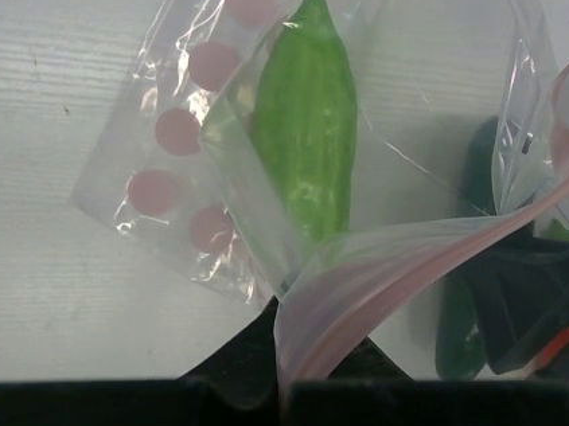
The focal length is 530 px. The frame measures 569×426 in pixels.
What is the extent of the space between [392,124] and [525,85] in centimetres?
9.2

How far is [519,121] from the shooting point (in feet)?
1.087

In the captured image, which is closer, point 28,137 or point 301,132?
point 301,132

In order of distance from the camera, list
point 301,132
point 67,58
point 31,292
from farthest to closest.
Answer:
1. point 31,292
2. point 67,58
3. point 301,132

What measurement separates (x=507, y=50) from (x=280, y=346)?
0.298m

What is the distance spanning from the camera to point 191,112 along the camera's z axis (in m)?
0.303

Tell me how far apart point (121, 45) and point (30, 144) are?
0.076 m

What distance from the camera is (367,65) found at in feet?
1.038

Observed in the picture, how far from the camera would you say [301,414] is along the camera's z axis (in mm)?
38

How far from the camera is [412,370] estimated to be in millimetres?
358

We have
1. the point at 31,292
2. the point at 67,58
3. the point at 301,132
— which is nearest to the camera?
the point at 301,132

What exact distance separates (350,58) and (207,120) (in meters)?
0.093

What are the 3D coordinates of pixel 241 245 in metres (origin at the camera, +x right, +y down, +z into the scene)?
(-0.025, 0.019, 0.316)

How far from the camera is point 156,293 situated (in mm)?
333

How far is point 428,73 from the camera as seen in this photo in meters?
0.321

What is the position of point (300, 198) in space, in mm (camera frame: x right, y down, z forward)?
(8, -7, 265)

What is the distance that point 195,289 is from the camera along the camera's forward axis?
0.335 m

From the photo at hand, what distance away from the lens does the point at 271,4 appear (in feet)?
0.977

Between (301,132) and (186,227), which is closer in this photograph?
(301,132)

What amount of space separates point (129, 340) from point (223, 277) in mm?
72

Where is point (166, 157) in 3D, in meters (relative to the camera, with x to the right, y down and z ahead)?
(-0.068, -0.032, 0.313)

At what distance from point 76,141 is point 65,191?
30 millimetres

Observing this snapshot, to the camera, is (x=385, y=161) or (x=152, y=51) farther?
(x=385, y=161)
